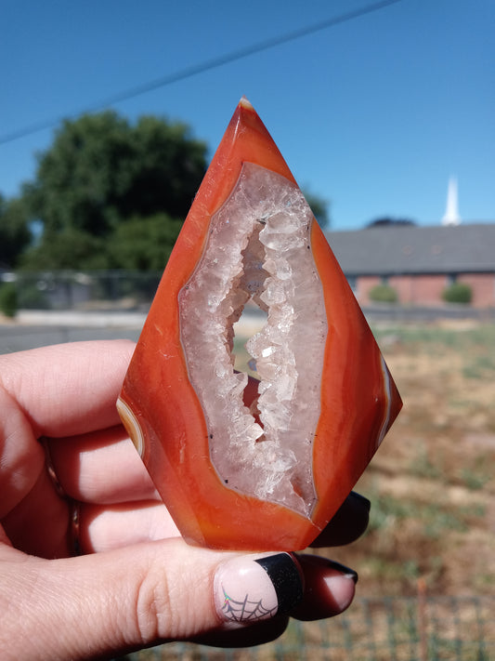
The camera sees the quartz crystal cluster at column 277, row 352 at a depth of fourteen centimetres.
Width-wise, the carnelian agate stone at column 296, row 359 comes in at five centimetres.
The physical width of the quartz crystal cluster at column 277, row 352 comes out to three centimetres.
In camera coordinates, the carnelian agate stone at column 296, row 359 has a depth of fourteen centimetres.
